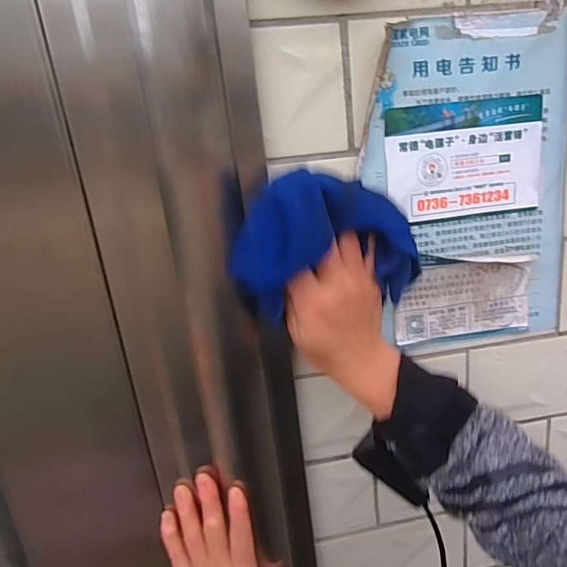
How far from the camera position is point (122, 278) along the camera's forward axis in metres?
0.381

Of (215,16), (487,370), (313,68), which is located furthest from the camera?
(487,370)

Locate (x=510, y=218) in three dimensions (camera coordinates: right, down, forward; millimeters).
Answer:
(216, -61, 401)

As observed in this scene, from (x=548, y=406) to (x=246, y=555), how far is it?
1.140 feet

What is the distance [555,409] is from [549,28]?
1.283 feet

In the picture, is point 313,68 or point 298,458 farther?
point 298,458

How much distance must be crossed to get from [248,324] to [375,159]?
17.9cm

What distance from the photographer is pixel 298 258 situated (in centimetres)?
32.7

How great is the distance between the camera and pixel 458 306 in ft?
1.410

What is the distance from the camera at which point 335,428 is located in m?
0.474

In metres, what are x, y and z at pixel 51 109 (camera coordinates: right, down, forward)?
(-0.165, -0.127, 0.335)

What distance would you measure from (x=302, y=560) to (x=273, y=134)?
43.9 cm

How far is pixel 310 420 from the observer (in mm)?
471

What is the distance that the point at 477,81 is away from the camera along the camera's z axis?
354mm

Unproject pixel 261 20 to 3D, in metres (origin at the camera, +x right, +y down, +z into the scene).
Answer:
(-0.016, -0.197, 0.324)

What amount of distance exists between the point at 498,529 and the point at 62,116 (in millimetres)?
434

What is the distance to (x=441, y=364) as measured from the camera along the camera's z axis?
17.76 inches

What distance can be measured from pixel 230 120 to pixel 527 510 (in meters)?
0.356

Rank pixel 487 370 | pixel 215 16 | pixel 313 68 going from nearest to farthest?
pixel 215 16, pixel 313 68, pixel 487 370

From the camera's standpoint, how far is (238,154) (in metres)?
0.346

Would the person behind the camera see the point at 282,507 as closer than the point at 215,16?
No

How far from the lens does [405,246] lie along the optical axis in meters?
0.361
